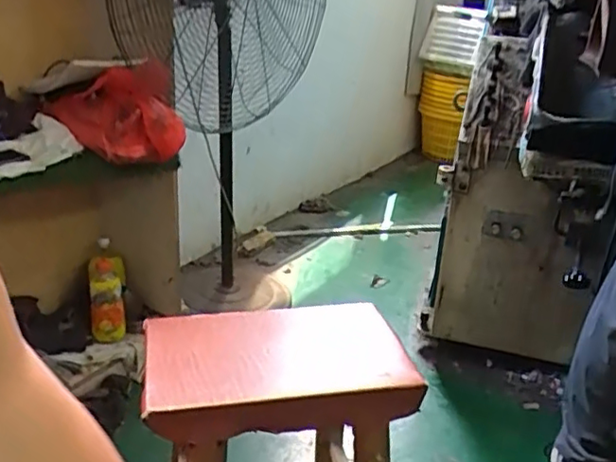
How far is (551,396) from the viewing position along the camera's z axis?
1.681 metres

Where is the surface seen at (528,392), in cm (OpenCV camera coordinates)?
(61.2, 44.8, 169.6)

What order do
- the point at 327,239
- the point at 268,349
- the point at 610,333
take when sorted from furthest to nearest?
1. the point at 327,239
2. the point at 610,333
3. the point at 268,349

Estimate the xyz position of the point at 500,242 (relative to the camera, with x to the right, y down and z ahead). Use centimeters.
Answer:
(52.5, 3.2, 167.1)

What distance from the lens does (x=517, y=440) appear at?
4.993 ft

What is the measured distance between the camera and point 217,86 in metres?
1.676

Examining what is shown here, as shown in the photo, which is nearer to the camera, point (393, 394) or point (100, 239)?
point (393, 394)

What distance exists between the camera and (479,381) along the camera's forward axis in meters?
1.716

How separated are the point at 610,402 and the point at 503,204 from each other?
568 mm

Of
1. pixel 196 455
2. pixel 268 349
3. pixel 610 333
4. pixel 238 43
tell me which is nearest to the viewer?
pixel 196 455

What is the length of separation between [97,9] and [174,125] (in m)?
0.343

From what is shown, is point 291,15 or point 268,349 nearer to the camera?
point 268,349

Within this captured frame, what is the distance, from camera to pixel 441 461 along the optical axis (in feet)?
4.421

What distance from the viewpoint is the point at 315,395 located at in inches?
30.83

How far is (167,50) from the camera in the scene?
4.823ft

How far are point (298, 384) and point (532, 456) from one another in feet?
3.035

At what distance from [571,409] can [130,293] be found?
3.904 ft

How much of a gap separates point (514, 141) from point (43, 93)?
120.5 centimetres

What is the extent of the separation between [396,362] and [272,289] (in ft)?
4.459

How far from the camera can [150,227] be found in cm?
173.2

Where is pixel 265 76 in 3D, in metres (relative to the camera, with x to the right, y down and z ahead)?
(-0.124, -0.450, 1.778)

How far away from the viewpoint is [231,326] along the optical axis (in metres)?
0.934
